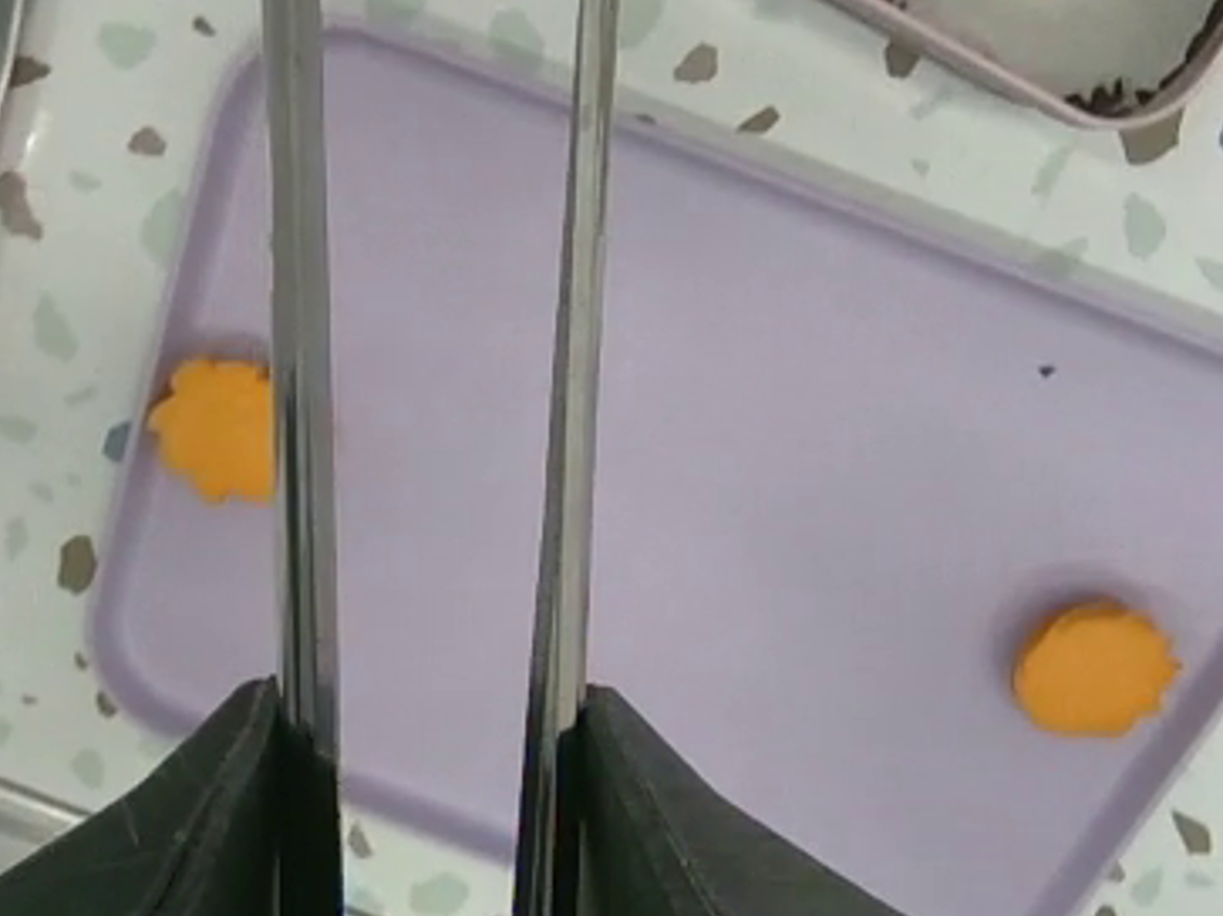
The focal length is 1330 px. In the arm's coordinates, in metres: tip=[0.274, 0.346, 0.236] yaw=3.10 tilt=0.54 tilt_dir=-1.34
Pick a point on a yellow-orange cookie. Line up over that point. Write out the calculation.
Yellow-orange cookie: at (1096, 671)
Spot straight below the gripper: (573, 335)
Error right in the image ≈ 0.143 m
Error up in the image ≈ -0.082 m
Image right, in the arm's axes = (cos(yaw), sin(yaw)) = (cos(3.10), sin(3.10)) = (-0.999, 0.042)
Image up, in the arm's axes = (-sin(yaw), cos(yaw)) = (-0.042, -0.999)
Move = error right · image right + error up · image up = 0.143 · (-0.999, 0.042) + (-0.082) · (-0.042, -0.999) = (-0.139, 0.088) m
Goal = tip + move = (0.274, 0.346) + (-0.139, 0.088) = (0.135, 0.434) m
Distance to move = √((-0.139)² + 0.088²) = 0.165 m
Lined up before the move (within 0.02 m)? 0.165 ≥ 0.02, so no
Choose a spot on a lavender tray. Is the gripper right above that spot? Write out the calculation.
Lavender tray: at (884, 442)
Spot straight below the gripper: (573, 335)
Error right in the image ≈ 0.083 m
Error up in the image ≈ -0.026 m
Image right, in the arm's axes = (cos(yaw), sin(yaw)) = (cos(3.10), sin(3.10)) = (-0.999, 0.042)
Image up, in the arm's axes = (-sin(yaw), cos(yaw)) = (-0.042, -0.999)
Move = error right · image right + error up · image up = 0.083 · (-0.999, 0.042) + (-0.026) · (-0.042, -0.999) = (-0.082, 0.029) m
Goal = tip + move = (0.274, 0.346) + (-0.082, 0.029) = (0.192, 0.375) m
Distance to move = √((-0.082)² + 0.029²) = 0.087 m
Lined up (within 0.02 m)? 0.087 ≥ 0.02, so no
